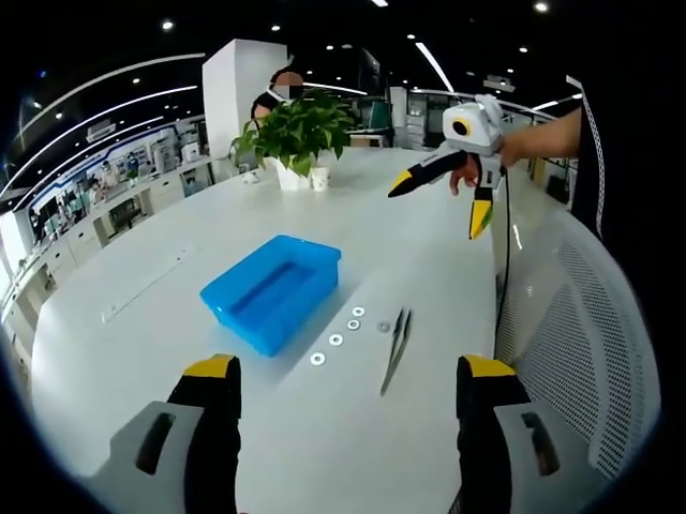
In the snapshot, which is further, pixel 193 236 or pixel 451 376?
pixel 193 236

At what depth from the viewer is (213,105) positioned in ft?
7.936

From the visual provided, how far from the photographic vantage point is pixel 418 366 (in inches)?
8.42

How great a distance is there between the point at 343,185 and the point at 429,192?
28.7cm

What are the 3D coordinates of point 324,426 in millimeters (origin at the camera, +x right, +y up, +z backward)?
(-22, -154, -164)

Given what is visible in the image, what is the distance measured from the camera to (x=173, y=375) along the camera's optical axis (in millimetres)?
188

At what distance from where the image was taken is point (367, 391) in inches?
7.67

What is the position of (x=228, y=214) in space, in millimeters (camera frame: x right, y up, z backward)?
(-349, 126, -591)

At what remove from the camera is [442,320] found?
0.263 m

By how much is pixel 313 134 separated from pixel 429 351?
24.54 inches

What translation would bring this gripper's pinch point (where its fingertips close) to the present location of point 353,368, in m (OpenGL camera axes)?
(0.002, -0.058, -0.102)

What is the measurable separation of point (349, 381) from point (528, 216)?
10.363 ft

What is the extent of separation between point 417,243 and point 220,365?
393 millimetres

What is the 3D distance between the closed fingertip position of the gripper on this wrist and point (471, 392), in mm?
65

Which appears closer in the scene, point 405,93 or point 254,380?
point 254,380

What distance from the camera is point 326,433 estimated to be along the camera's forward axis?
15.9cm

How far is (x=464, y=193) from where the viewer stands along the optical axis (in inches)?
27.07

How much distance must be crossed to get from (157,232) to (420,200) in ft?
2.739

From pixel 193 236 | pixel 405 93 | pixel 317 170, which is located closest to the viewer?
pixel 193 236

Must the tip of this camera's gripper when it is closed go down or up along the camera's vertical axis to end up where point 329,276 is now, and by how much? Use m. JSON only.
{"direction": "up", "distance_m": 0.033}

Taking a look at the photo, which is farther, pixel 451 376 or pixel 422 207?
pixel 422 207

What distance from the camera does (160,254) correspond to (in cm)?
42.5

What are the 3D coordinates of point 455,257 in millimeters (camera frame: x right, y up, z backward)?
(192, 1, -376)

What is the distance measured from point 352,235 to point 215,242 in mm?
311

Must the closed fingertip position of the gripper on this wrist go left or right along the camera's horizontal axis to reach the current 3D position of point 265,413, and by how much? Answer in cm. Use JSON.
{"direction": "left", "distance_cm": 8.4}

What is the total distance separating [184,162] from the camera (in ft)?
8.369

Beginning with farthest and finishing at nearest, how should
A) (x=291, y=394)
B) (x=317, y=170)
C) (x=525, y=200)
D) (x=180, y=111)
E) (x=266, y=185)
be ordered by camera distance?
(x=180, y=111), (x=525, y=200), (x=266, y=185), (x=317, y=170), (x=291, y=394)
